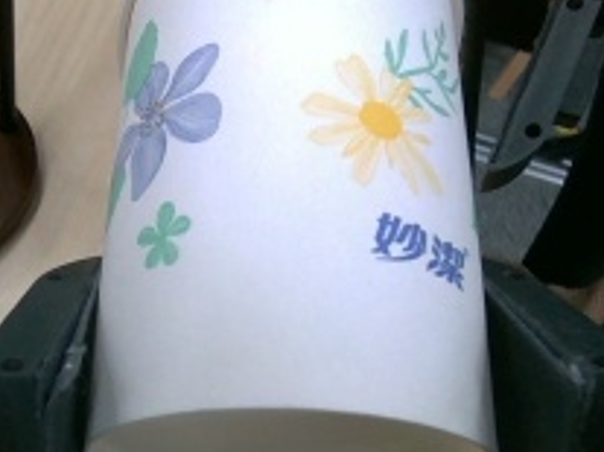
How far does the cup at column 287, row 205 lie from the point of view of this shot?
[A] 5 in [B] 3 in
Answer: [B]
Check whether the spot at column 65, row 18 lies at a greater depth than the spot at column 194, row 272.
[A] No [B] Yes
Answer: [B]
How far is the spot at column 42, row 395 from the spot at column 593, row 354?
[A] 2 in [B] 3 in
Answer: [A]
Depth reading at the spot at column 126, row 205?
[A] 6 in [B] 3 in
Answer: [B]
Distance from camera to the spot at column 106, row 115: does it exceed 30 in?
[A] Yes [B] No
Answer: [B]
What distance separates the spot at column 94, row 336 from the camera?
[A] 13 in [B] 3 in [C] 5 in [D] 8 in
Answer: [B]
